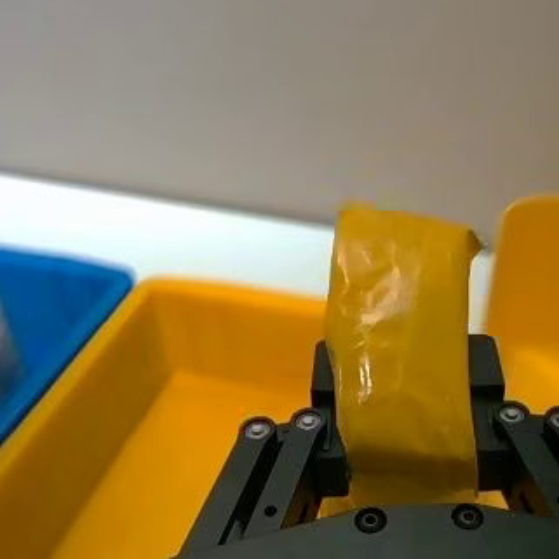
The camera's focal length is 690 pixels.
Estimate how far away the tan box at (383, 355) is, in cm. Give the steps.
True span ≈ 3.1 cm
Endpoints: (327, 355), (467, 356)
Span in pixels = sqrt((467 - 327)^2 + (356 - 355)^2) = 140 px
Distance = focal length * true span / span in pixels = 690 * 3.1 / 140 = 15.3 cm
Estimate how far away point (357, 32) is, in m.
0.485
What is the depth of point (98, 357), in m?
0.343
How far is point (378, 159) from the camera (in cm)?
54.0
